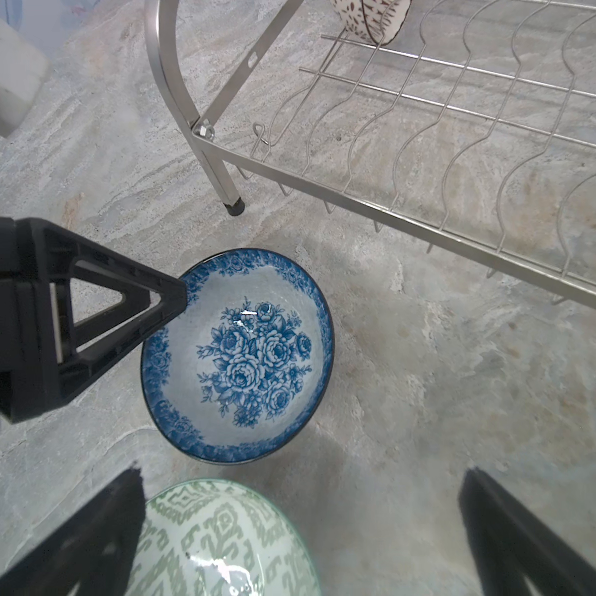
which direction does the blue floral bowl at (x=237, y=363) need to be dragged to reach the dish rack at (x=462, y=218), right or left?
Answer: right
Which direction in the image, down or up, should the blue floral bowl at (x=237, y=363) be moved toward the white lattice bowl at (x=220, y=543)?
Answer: down
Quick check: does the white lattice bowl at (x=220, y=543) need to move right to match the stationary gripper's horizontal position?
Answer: yes
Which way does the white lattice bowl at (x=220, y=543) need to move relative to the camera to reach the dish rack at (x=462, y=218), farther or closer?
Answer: farther
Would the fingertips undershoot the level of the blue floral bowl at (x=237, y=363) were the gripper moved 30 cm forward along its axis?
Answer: no
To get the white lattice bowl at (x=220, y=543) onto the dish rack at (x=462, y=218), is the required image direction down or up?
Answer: up
